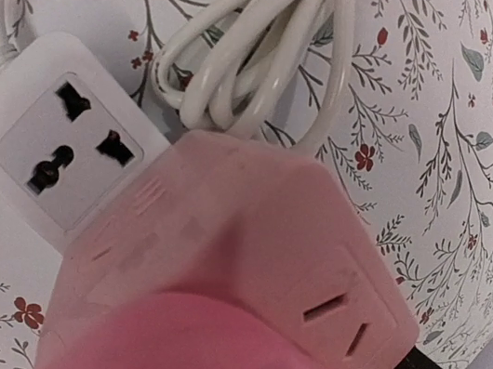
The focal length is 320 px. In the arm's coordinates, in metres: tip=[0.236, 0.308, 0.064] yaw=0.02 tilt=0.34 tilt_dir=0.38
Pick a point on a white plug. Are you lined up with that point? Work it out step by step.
White plug: pixel (57, 138)
Going straight down, the gripper lands at: (210, 264)
Gap right in the picture: about -0.048 m
Gap up in the picture: about 0.069 m
Picture right, in the arm's axes = (cos(yaw), sin(yaw)) = (cos(0.02), sin(0.02)) = (1.000, 0.020)
Picture up, in the arm's axes = (-sin(yaw), cos(yaw)) = (-0.020, 1.000)
Move = gap right * picture right + gap up * picture up = -0.048 * (1.000, 0.020) + 0.069 * (-0.020, 1.000) = (-0.049, 0.068) m
Goal = tip + move = (0.236, 0.308) + (-0.049, 0.068) = (0.187, 0.376) m
Length of the move = sqrt((-0.049)^2 + 0.068^2) = 0.084 m
Lined up (within 0.02 m)? 0.084 >= 0.02, so no
